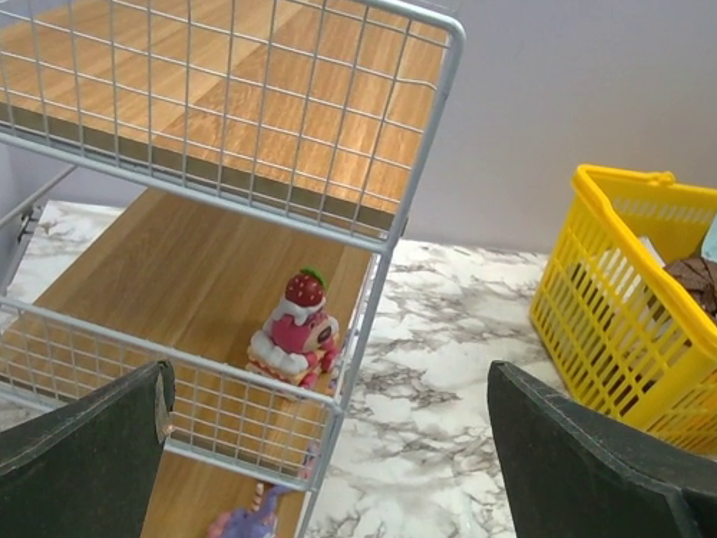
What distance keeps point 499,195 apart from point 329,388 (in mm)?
650

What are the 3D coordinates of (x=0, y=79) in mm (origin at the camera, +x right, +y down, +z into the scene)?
(-133, -70, 210)

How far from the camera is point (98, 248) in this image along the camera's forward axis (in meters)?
0.39

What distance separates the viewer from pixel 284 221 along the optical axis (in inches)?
8.06

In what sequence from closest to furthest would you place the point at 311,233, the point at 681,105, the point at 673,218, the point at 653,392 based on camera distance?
the point at 311,233 < the point at 653,392 < the point at 673,218 < the point at 681,105

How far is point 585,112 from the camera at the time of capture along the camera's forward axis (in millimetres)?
846

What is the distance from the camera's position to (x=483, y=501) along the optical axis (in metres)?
0.59

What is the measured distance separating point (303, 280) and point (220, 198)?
110 mm

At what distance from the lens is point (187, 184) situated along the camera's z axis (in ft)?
0.68

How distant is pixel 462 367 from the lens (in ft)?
2.44

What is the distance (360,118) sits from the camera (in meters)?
0.26

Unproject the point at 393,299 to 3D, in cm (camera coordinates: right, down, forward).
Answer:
(5.1, 4.4, 81.8)

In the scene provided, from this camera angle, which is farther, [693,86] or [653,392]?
[693,86]

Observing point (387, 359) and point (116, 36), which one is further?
point (387, 359)

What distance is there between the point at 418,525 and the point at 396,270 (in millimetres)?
410

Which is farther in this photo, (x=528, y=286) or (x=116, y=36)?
(x=528, y=286)

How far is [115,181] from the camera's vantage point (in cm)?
81.2

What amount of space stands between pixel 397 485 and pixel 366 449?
5.2 centimetres

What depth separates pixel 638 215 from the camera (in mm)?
789

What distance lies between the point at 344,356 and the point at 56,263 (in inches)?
20.16

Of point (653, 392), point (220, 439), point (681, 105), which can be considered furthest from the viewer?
point (681, 105)

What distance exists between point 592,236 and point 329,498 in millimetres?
447

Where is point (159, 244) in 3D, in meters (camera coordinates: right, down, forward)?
(-0.145, -0.018, 0.409)
